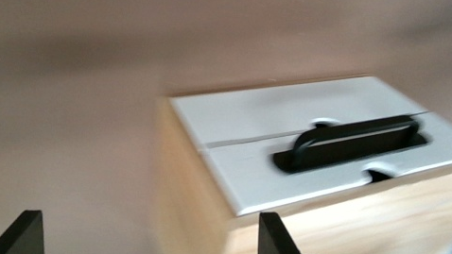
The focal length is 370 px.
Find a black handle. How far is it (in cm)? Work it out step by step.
Pixel: (320, 147)
Endpoints: (344, 124), (351, 159)
Span in the image = √((351 − 344)² + (159 − 124)²) = 36 px
Real span ≈ 3.9 cm
Distance = focal length × real span ÷ span in the image = 370 × 3.9 ÷ 36 = 40.1 cm
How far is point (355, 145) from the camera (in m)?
0.386
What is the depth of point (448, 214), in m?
0.426
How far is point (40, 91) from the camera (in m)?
0.406
